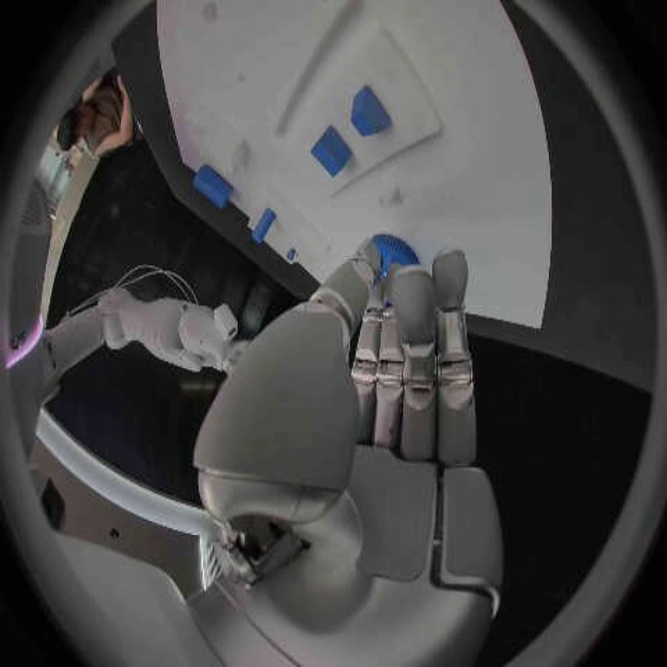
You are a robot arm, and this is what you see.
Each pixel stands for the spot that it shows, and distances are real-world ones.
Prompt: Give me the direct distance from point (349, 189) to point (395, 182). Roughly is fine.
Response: 0.04 m.

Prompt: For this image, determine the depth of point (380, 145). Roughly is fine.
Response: 0.09 m.

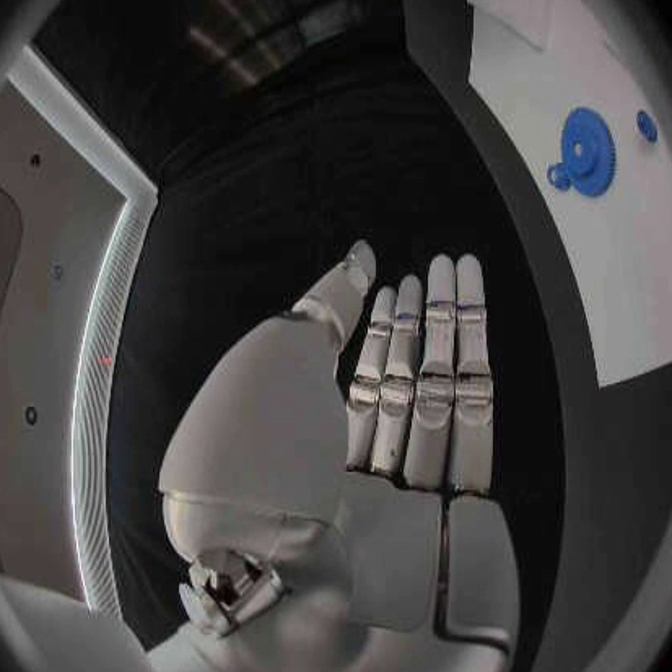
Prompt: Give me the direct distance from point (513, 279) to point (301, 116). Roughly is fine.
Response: 1.03 m.

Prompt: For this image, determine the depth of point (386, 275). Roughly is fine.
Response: 0.60 m.

